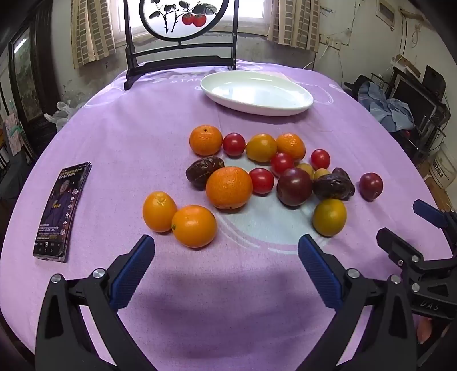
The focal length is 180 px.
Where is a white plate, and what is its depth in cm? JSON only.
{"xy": [257, 93], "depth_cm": 36.4}
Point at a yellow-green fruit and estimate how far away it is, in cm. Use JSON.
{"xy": [330, 215], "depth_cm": 14.5}
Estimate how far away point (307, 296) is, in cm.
12.4
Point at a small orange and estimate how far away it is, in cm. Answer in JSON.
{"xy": [229, 186], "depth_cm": 15.7}
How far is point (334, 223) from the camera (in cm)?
14.3
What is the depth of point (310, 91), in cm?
41.1
